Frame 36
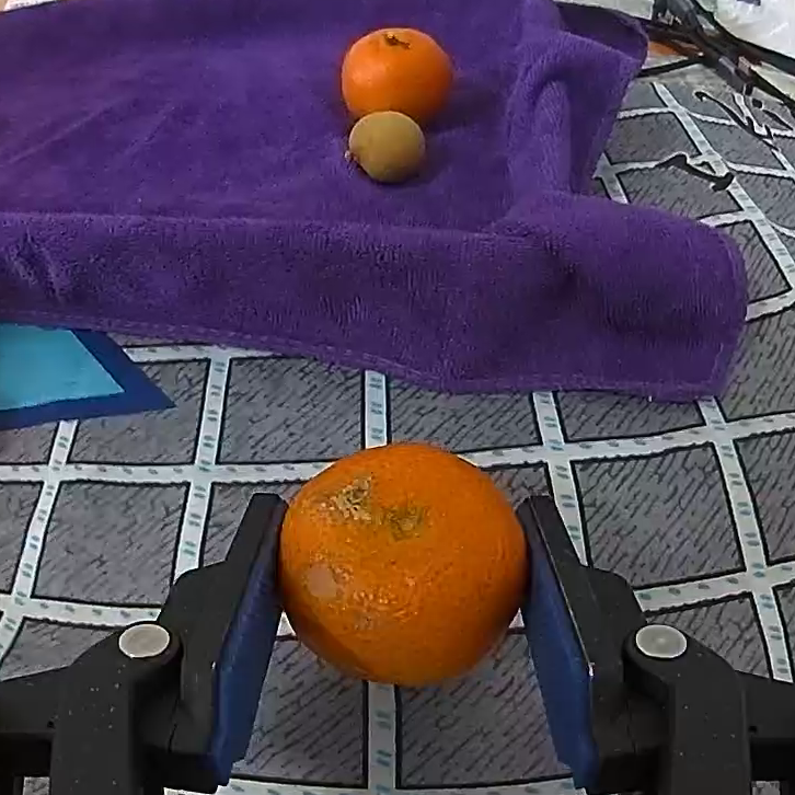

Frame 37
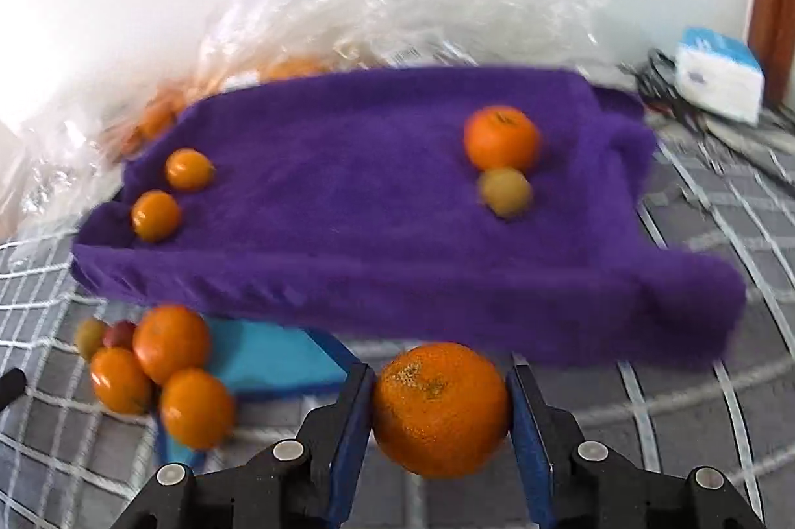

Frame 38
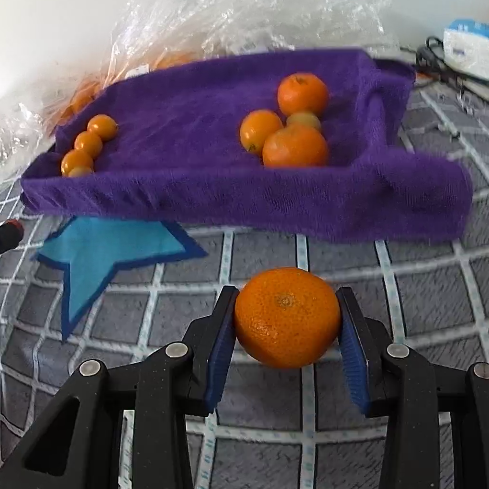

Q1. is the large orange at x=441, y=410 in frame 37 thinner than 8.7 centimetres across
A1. Yes

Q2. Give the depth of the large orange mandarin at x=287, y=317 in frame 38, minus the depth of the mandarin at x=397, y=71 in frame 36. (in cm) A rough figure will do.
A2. -13

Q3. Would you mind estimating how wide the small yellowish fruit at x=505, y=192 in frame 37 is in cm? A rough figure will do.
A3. 2

